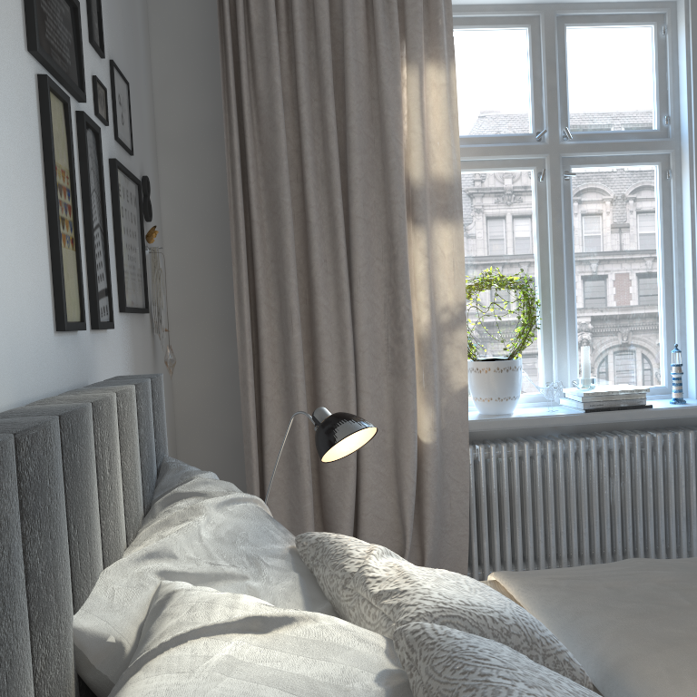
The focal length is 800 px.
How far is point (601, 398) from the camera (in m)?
3.131
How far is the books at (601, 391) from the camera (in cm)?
314.1
